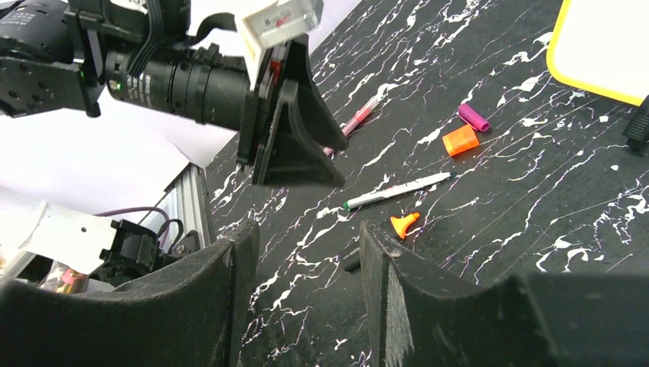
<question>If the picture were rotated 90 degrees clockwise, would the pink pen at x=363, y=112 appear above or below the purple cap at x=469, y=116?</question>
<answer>above</answer>
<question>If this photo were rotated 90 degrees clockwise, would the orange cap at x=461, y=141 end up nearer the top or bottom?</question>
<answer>bottom</answer>
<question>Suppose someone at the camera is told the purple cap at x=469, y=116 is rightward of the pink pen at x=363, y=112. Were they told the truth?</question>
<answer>yes</answer>
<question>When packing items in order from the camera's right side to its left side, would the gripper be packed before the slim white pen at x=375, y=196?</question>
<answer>no</answer>
